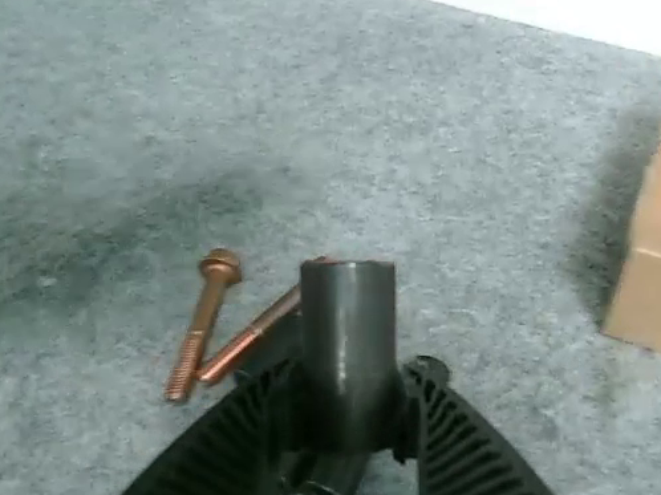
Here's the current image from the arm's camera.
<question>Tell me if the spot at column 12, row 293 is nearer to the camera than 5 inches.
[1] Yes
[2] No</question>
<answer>2</answer>
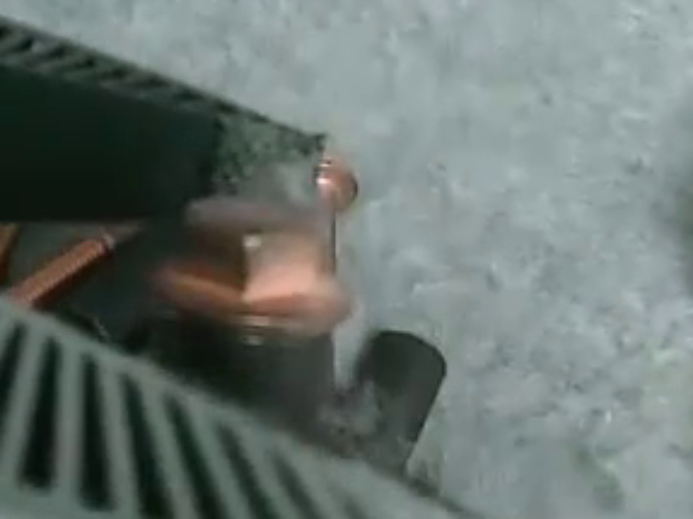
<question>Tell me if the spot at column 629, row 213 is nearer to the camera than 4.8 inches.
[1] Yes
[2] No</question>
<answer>2</answer>
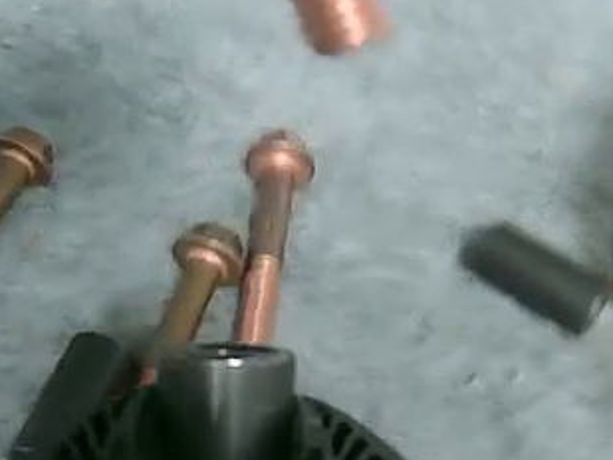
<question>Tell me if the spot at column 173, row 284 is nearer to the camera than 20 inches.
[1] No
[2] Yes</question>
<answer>2</answer>
